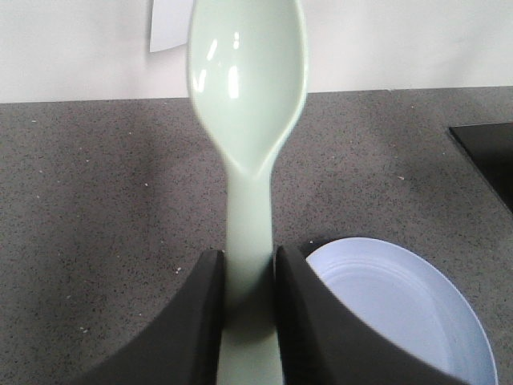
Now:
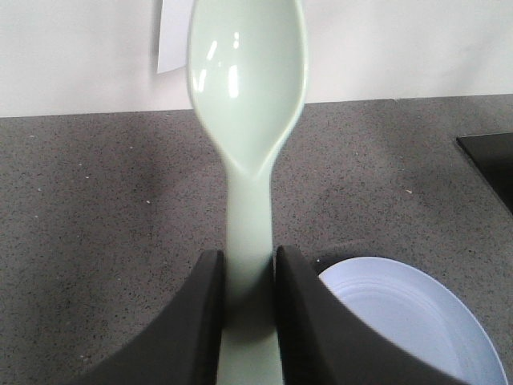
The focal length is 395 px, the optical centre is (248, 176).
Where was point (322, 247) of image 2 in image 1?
[315, 229]
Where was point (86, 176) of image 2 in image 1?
[87, 159]
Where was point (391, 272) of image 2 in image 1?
[382, 252]
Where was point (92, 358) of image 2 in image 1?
[91, 329]
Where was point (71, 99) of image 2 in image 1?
[72, 86]
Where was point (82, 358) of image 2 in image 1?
[81, 329]
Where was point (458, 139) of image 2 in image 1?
[450, 128]
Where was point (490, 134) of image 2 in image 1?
[483, 124]
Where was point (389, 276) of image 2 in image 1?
[379, 256]
